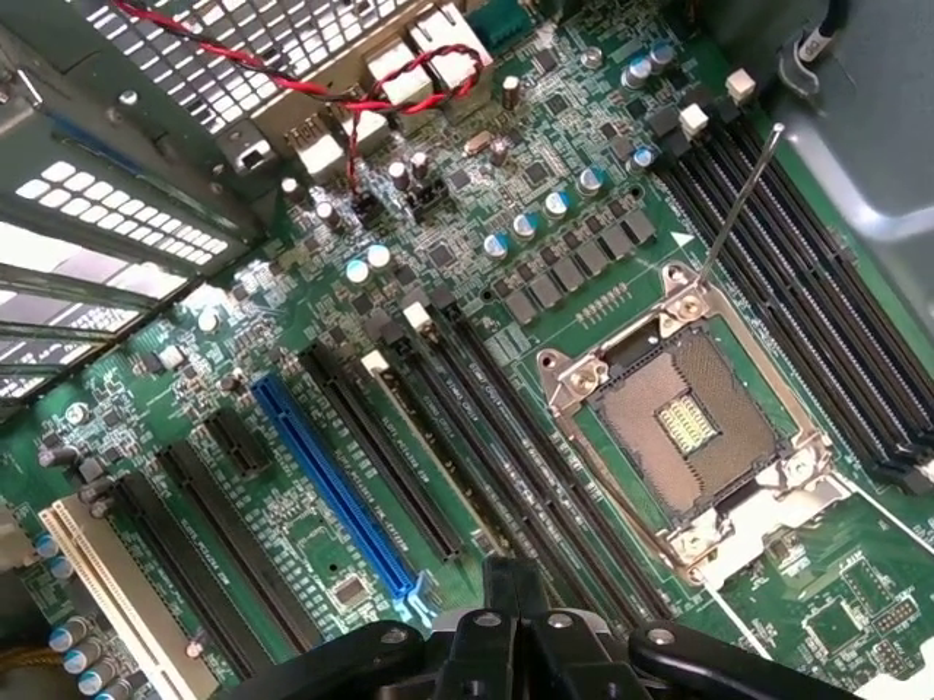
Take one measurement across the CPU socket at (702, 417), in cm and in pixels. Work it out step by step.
Physical size: about 7.7 cm
Edges: (602, 488), (775, 366)
Size in pixels = sqrt((775 - 602)^2 + (488 - 366)^2) = 212 px
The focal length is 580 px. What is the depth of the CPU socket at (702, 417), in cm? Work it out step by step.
Distance from the camera = focal length * physical size / size in pixels = 580 * 7.7 / 212 = 21.1 cm
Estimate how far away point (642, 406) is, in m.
0.207
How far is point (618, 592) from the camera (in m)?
0.204
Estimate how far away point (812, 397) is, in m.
0.210
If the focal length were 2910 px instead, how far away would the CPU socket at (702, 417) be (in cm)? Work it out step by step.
Distance from the camera = focal length * physical size / size in pixels = 2910 * 7.7 / 212 = 105.7 cm
